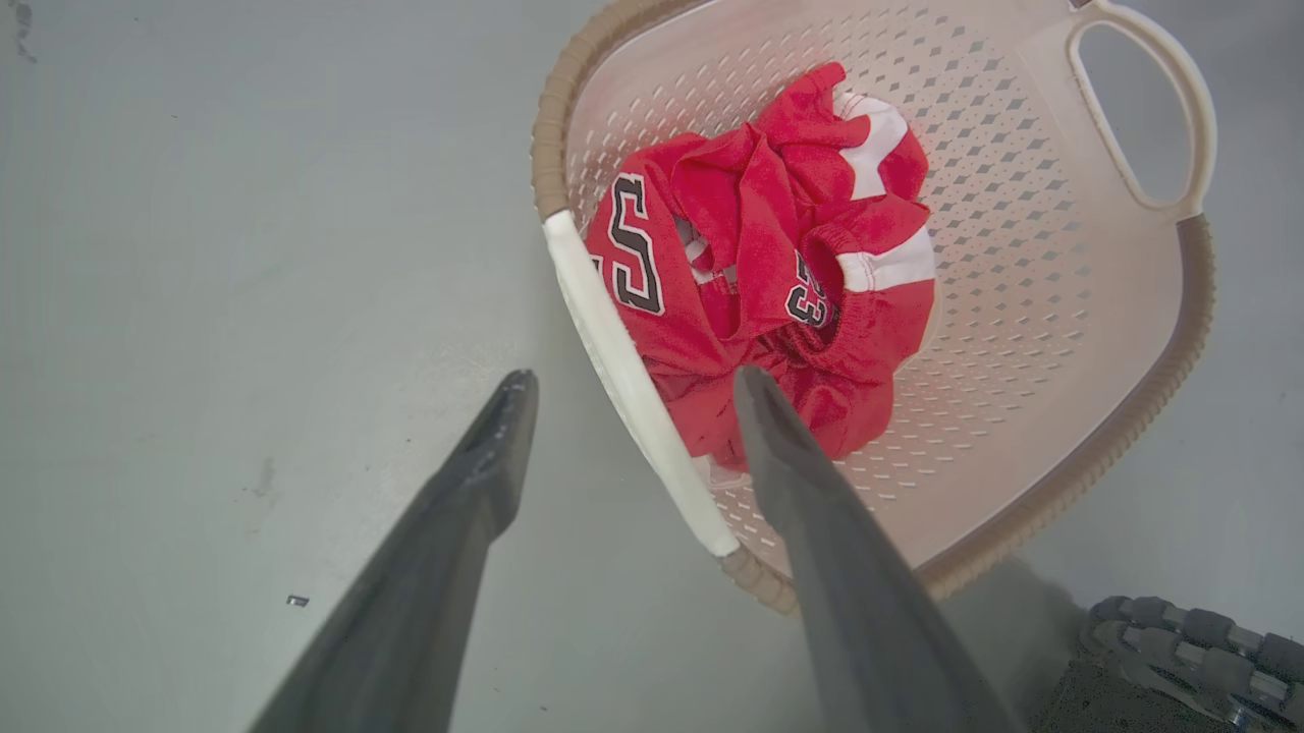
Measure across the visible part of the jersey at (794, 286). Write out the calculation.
Actual size ≈ 20.4 cm
Edge pixels: (723, 134), (867, 442)
Size in the image = √((867 − 723)² + (442 − 134)²) = 340 px
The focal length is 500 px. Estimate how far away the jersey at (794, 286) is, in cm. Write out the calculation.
Distance = focal length × actual size ÷ size in the image = 500 × 20.4 ÷ 340 = 30.0 cm
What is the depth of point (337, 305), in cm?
29.8
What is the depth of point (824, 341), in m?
0.302
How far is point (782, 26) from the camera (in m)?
0.237
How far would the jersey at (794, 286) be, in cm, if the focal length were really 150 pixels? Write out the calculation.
Distance = focal length × actual size ÷ size in the image = 150 × 20.4 ÷ 340 = 9.0 cm
